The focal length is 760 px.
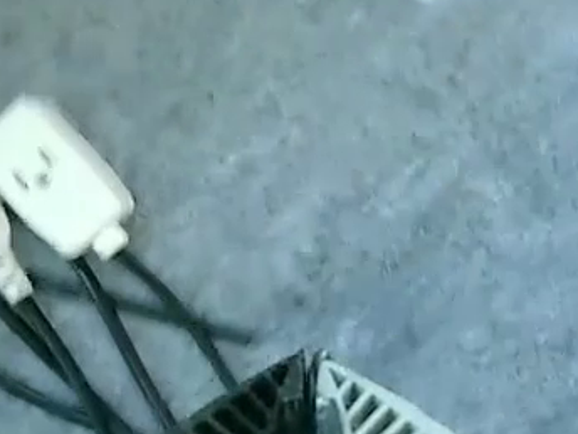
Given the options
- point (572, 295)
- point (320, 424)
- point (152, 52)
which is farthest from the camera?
point (152, 52)

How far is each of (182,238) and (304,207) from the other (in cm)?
4.5

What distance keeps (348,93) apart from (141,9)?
77 mm

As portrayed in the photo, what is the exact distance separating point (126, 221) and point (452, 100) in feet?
0.39

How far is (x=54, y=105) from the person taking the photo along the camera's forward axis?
0.915 feet

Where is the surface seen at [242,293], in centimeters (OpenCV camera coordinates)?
(-1.6, 2.7, 26.6)

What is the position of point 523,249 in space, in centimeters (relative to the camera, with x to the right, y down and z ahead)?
(7.7, 1.1, 24.6)

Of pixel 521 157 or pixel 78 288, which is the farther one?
pixel 78 288

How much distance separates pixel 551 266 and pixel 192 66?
0.14 meters

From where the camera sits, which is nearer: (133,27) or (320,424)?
(320,424)

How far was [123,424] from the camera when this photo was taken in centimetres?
27.3

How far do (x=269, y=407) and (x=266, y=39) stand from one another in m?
0.17

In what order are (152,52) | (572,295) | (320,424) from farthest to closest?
(152,52) > (572,295) > (320,424)

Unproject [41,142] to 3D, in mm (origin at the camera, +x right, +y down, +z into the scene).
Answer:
(-80, -24, 258)

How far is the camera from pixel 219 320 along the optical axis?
0.27 meters

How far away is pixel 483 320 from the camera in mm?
249

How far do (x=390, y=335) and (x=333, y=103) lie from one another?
8.1 centimetres

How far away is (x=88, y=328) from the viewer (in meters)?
0.28

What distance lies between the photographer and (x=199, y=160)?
0.881ft

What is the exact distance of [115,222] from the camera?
0.853 ft

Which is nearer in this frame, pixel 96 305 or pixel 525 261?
pixel 525 261

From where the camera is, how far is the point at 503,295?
0.813ft

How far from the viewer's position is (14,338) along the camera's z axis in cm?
28.3
